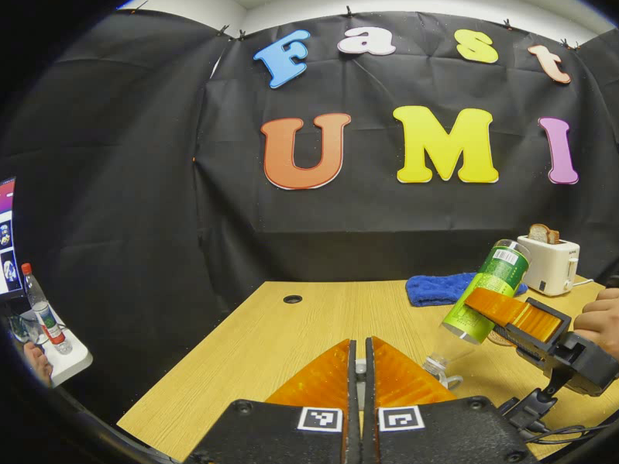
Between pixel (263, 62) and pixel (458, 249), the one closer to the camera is pixel (458, 249).
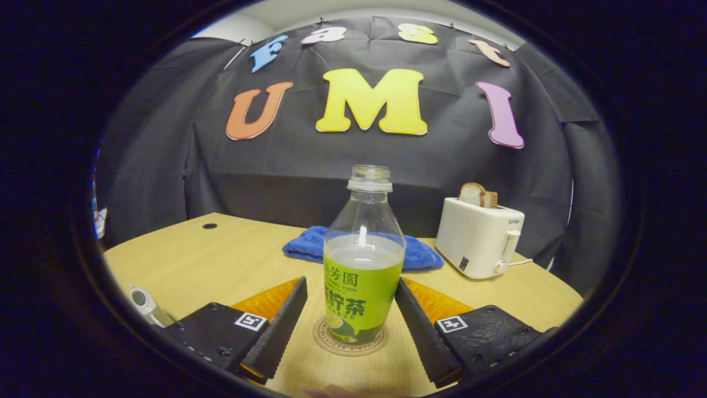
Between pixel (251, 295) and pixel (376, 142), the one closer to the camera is pixel (251, 295).
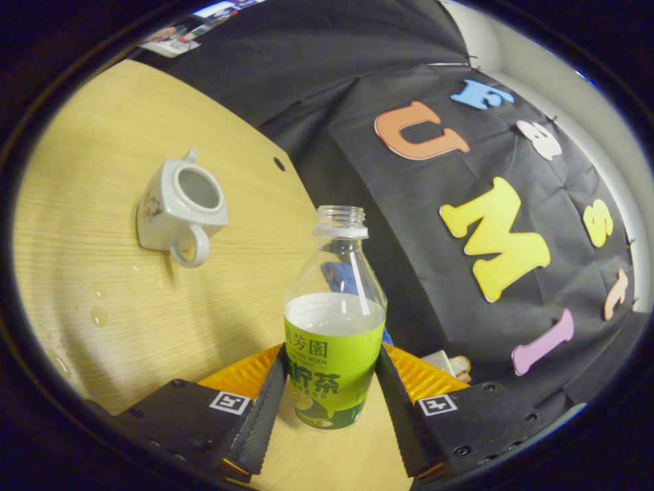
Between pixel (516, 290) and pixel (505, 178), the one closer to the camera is pixel (516, 290).
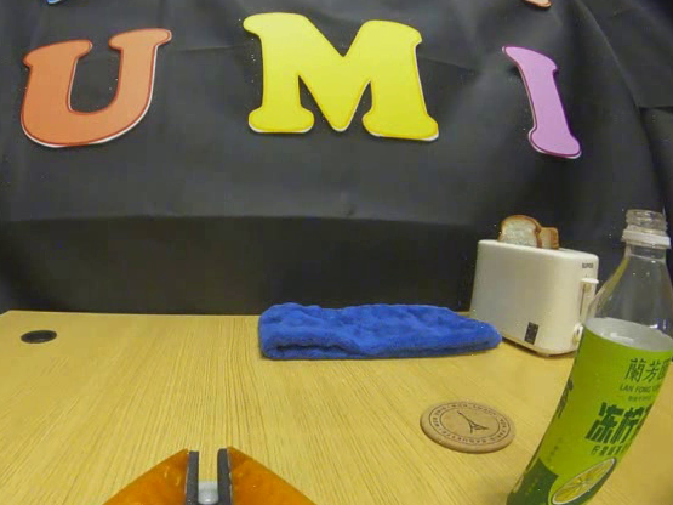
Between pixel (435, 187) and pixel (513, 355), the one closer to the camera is pixel (513, 355).
